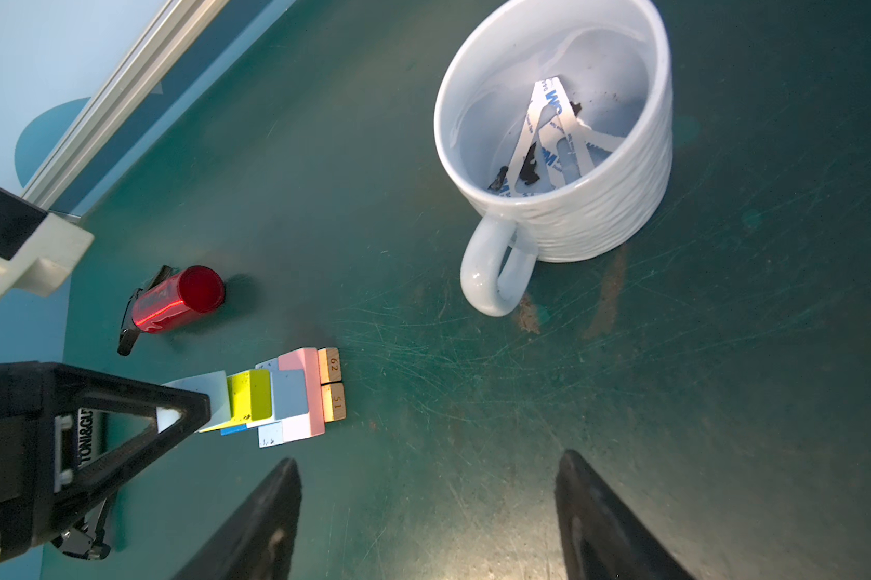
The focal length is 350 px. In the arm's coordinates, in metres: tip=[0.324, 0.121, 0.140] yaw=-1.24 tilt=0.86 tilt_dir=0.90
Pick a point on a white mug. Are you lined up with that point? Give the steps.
White mug: at (586, 37)
Going straight down, the gripper lands at: (532, 412)
Offset right in the picture ≈ 0.052 m
Offset up in the picture ≈ 0.167 m
Picture right, in the arm's axes = (cos(yaw), sin(yaw)) = (cos(-1.24), sin(-1.24)) = (0.325, -0.946)
Picture up, in the arm's axes = (-sin(yaw), cos(yaw)) = (0.946, 0.325)
Move = offset right × picture right + offset up × picture up = 0.052 × (0.325, -0.946) + 0.167 × (0.946, 0.325) = (0.175, 0.005) m
New position = tip + move = (0.324, 0.121) + (0.175, 0.005) = (0.499, 0.126) m
Distance to move = √(0.175² + 0.005²) = 0.175 m
Lined up (within 0.02 m)? 0.175 ≥ 0.02, so no
